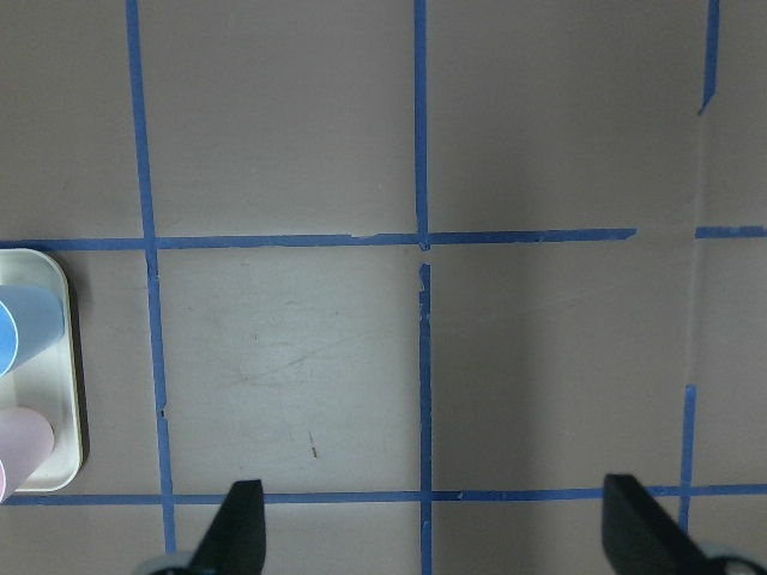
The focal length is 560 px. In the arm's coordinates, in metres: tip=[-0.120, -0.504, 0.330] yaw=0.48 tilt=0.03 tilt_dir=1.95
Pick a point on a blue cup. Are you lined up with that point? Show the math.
Blue cup: pixel (30, 310)
Spot straight below the gripper: (402, 321)
Error right in the image ≈ -0.297 m
Error up in the image ≈ 0.023 m
Image right, in the arm's axes = (cos(yaw), sin(yaw)) = (cos(0.48), sin(0.48)) = (0.887, 0.462)
Image up, in the arm's axes = (-sin(yaw), cos(yaw)) = (-0.462, 0.887)
Move = error right * image right + error up * image up = -0.297 * (0.887, 0.462) + 0.023 * (-0.462, 0.887) = (-0.274, -0.117) m
New position = tip + move = (-0.120, -0.504) + (-0.274, -0.117) = (-0.394, -0.621) m
Distance to move = sqrt((-0.274)^2 + (-0.117)^2) = 0.298 m
Lined up (within 0.02 m)? 0.298 >= 0.02, so no
